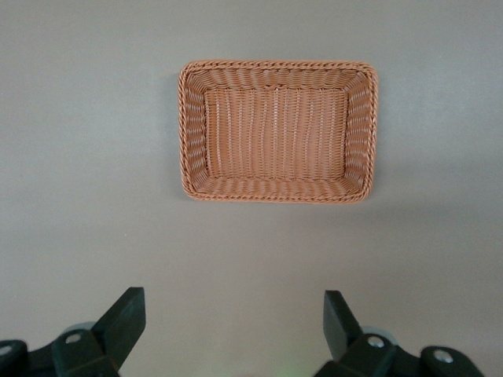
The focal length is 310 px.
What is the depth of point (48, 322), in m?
0.684
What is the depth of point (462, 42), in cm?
55.6
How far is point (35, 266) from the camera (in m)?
0.663
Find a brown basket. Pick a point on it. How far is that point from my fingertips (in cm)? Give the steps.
Where the fingertips would meet: at (234, 307), depth ≈ 16.4 cm
Brown basket: at (277, 129), depth ≈ 59.2 cm
Forward = object depth - fingertip depth = 59.2 - 16.4 = 42.8 cm
Right of the fingertips ≈ 5.5 cm
Down from the fingertips ≈ -18.3 cm
Total distance = √(forward² + right² + down²) = √(42.8² + 5.5² + (-18.3)²) = 46.9 cm
